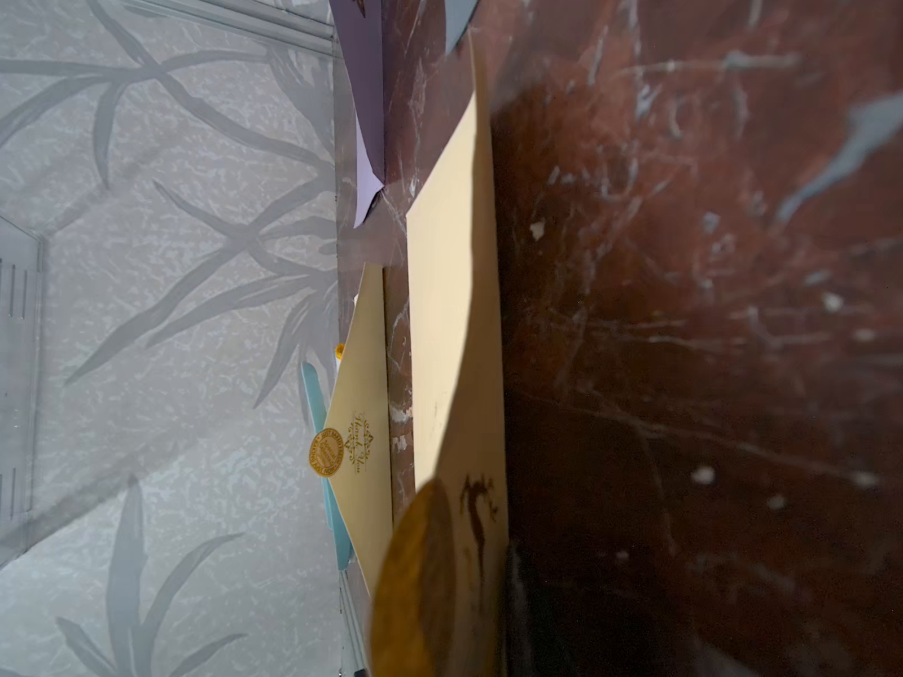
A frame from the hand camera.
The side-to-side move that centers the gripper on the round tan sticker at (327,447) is 88 millimeters left.
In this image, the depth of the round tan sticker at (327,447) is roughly 213 millimeters.
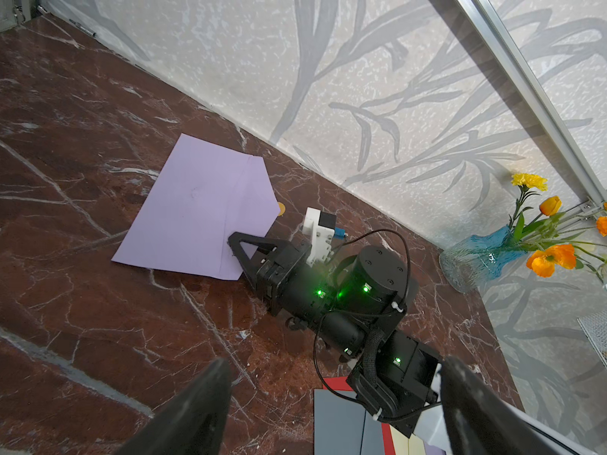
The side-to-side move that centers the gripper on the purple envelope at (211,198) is 183 millimeters left.
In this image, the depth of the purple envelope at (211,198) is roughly 380 millimeters.
